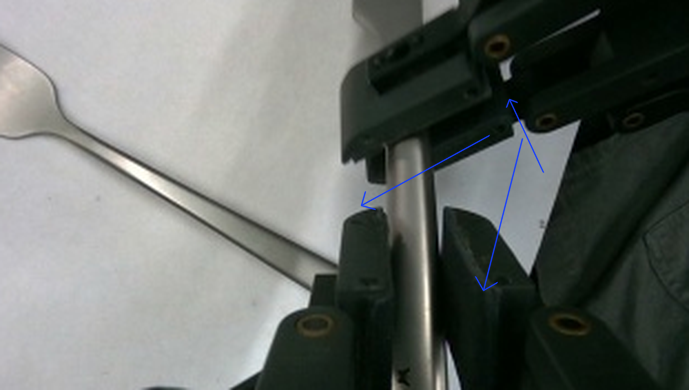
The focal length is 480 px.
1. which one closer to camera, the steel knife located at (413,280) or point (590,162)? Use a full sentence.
Between the steel knife located at (413,280) and point (590,162), the one closer to the camera is the steel knife located at (413,280).
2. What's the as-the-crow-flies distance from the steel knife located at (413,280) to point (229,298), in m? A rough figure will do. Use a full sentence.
A straight line from the steel knife located at (413,280) to point (229,298) would be 0.08 meters long.
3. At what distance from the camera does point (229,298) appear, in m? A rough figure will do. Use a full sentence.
Point (229,298) has a depth from the camera of 0.15 meters.
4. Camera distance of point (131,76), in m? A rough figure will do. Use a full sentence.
The camera sees point (131,76) at a depth of 0.15 meters.
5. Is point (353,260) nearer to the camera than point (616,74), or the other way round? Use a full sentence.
Between point (616,74) and point (353,260), the one closer to the camera is point (353,260).
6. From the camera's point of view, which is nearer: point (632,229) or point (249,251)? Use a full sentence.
Of point (632,229) and point (249,251), nearest the camera position is point (249,251).
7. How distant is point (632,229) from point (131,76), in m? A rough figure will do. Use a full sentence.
The direct distance between point (131,76) and point (632,229) works out to 0.23 meters.
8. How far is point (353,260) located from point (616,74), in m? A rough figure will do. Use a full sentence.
Point (353,260) and point (616,74) sit about 0.07 meters from each other.
